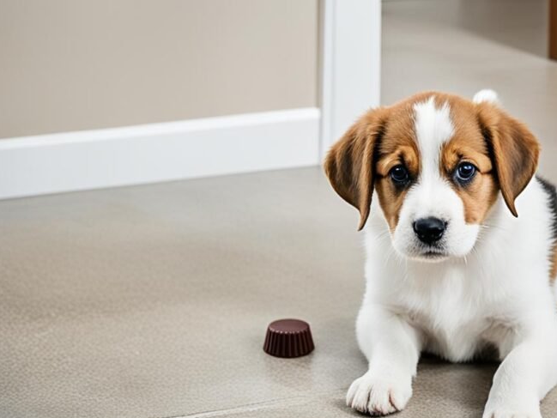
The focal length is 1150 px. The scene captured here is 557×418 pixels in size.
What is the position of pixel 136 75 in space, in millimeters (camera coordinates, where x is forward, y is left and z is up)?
(3097, 381, 356)

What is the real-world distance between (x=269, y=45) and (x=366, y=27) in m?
0.28

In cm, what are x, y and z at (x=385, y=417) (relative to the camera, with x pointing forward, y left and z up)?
(175, -16, -32)

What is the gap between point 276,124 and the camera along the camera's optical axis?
10.6 ft

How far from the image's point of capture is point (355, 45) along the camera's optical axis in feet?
10.7

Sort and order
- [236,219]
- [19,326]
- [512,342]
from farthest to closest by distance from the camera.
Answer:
[236,219] → [19,326] → [512,342]

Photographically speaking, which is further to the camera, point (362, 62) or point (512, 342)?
point (362, 62)

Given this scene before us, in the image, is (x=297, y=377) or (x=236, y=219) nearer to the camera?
(x=297, y=377)

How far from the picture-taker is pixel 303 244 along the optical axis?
2.65 metres

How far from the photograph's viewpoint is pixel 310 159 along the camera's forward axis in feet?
10.8

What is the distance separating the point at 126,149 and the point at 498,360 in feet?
4.74

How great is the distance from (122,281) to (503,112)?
0.99 m

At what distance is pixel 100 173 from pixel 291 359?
124cm

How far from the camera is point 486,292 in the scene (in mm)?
1776

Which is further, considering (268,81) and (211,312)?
(268,81)

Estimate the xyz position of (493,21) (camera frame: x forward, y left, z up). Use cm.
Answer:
(540, -101, 88)

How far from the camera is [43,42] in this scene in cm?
299

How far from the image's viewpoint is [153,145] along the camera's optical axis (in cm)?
312

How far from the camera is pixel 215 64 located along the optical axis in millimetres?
3159

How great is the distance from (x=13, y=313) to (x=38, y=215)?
0.65 metres

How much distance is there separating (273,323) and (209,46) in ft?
4.18

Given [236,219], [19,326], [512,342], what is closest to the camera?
[512,342]

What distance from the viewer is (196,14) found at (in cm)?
311
